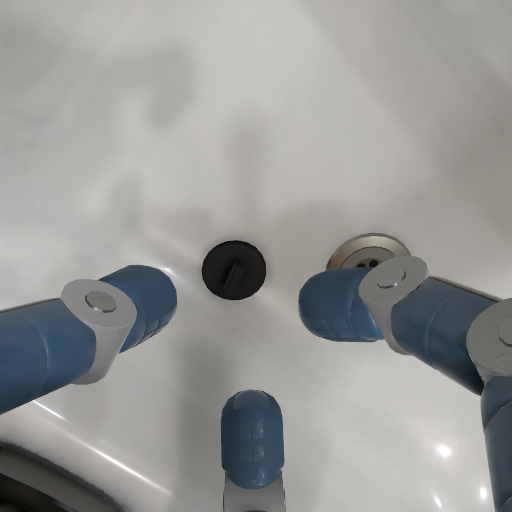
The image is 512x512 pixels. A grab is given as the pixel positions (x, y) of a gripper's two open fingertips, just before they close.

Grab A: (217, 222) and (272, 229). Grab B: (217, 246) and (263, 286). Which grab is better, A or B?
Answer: B

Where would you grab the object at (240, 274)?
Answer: [[211, 267], [255, 279]]

